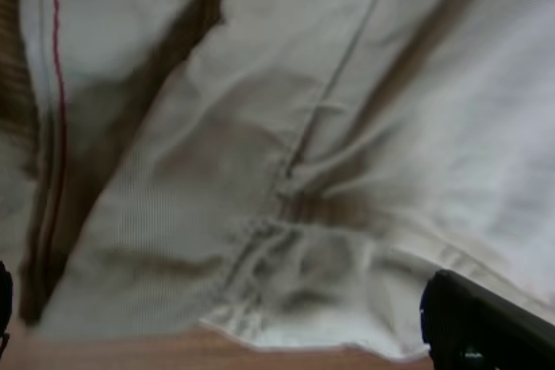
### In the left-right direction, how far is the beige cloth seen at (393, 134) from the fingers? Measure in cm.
About 6.1 centimeters to the right.

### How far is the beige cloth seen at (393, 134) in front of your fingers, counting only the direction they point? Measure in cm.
Approx. 6.4 centimeters.

